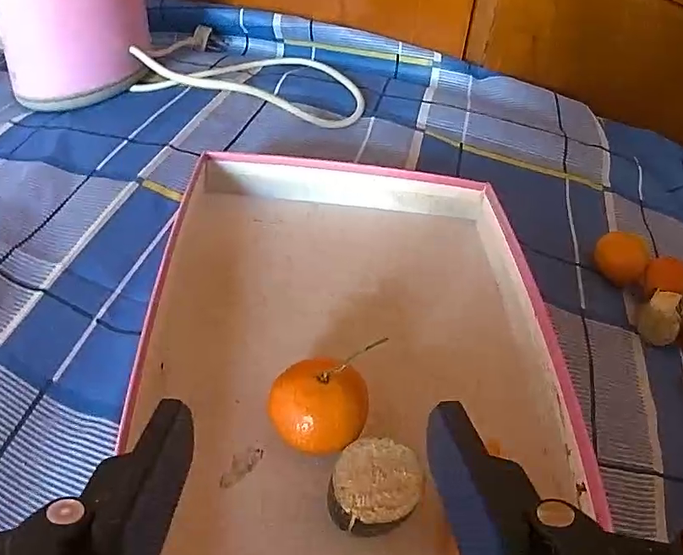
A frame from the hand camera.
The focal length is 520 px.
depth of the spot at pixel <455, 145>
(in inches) 16.5
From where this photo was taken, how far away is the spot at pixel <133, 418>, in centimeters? 17.9
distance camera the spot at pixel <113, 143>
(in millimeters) 360
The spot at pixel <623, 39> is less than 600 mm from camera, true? Yes.
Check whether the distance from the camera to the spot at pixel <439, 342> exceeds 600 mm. No.
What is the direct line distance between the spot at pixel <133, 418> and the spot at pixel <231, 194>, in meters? 0.177
